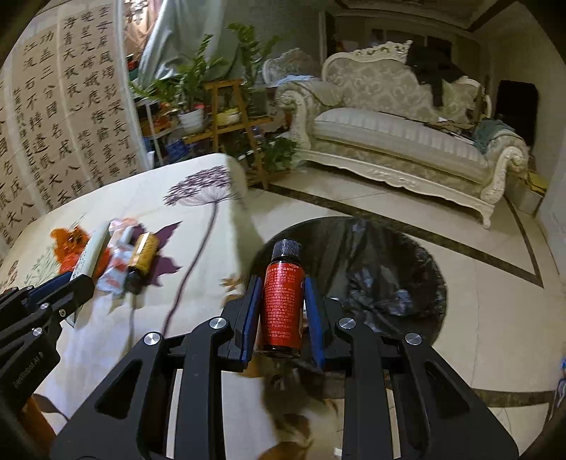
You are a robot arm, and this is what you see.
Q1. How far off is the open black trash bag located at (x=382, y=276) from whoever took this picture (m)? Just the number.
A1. 0.338

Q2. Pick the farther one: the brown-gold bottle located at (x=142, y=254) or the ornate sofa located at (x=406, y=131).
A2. ornate sofa

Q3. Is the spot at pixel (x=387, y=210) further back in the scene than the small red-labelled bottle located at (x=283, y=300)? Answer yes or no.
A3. yes

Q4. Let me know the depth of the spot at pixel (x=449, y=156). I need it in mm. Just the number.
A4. 994

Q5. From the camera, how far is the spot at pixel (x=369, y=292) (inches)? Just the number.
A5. 12.4

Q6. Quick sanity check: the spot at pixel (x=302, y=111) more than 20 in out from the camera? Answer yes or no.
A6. yes

